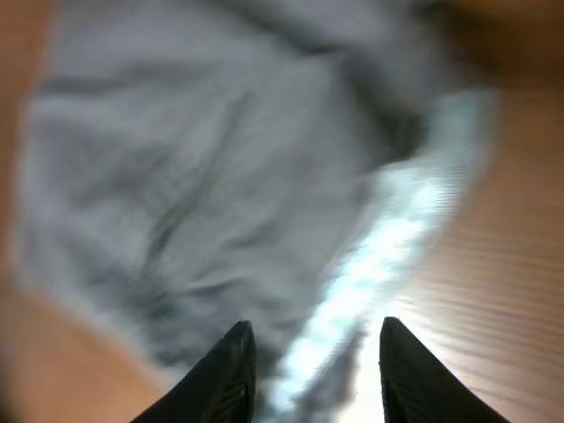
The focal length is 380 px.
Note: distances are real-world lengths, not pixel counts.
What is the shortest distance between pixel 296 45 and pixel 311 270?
132 millimetres

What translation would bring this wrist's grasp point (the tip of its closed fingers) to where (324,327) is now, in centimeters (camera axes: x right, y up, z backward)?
(1.9, -3.6, -13.8)

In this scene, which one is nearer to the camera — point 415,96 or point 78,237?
point 415,96

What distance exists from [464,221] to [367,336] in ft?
0.288

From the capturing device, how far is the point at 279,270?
0.244 metres

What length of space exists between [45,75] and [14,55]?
0.136ft

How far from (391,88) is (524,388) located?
0.554 feet

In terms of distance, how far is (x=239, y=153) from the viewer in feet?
0.805

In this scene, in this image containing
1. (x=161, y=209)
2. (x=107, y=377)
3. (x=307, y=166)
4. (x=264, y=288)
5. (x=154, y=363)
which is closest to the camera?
(x=307, y=166)

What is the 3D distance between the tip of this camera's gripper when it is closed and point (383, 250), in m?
0.124

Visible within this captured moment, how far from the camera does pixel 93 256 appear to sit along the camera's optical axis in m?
0.330

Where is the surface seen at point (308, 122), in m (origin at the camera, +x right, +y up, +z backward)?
(0.016, 0.051, -0.219)

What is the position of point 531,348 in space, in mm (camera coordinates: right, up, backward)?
(125, -69, -180)

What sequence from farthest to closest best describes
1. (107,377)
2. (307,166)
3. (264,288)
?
(107,377), (264,288), (307,166)

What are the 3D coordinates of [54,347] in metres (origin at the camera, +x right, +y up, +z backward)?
(-0.213, -0.128, -0.378)

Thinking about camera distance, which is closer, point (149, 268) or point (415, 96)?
point (415, 96)

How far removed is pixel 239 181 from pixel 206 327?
111mm

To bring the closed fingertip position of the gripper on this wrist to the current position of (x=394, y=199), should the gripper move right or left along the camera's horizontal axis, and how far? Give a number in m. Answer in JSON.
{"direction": "right", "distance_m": 0.053}

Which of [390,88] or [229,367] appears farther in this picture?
[390,88]

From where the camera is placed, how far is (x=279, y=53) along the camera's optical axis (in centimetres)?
22.1

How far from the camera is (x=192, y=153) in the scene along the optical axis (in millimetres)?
264

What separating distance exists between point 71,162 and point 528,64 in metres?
0.328

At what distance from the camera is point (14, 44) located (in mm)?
336

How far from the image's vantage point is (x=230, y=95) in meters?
0.241

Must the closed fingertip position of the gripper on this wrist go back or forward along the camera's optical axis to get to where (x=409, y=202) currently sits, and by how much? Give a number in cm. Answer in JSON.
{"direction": "forward", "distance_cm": 10.3}

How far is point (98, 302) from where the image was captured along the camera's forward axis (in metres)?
0.337

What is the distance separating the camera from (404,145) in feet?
0.639
